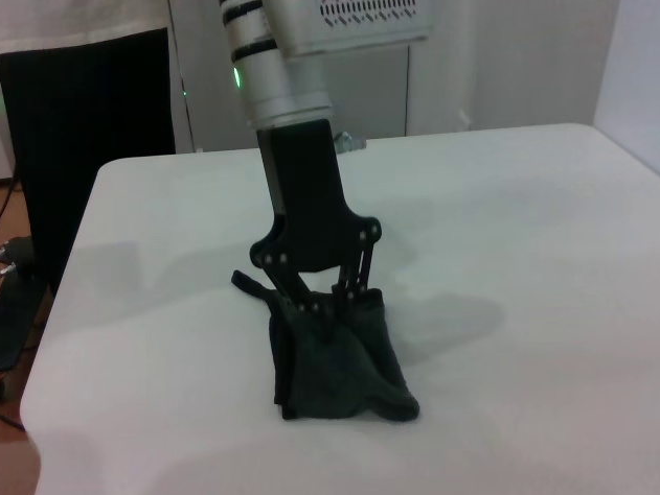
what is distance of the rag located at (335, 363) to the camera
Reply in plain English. Its depth is about 40.5 cm.
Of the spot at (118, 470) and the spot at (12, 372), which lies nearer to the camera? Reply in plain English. Looks like the spot at (118, 470).
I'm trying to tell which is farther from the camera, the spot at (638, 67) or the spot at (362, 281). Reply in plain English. That's the spot at (638, 67).
